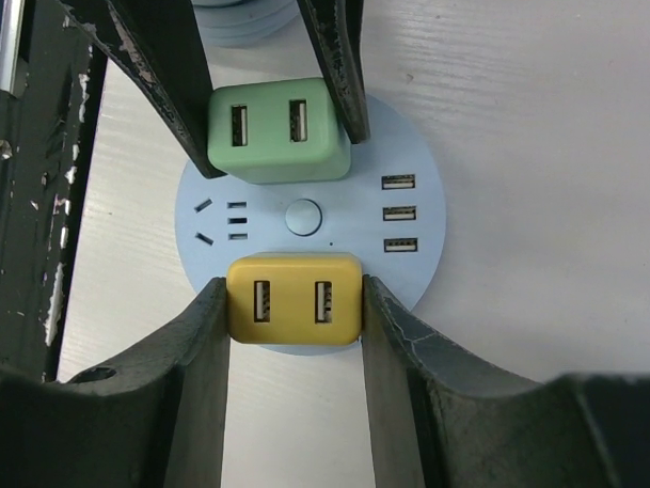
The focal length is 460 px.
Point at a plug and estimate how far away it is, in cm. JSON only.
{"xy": [275, 141], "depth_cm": 13.4}
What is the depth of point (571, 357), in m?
0.189
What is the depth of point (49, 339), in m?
0.253
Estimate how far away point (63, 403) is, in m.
0.043
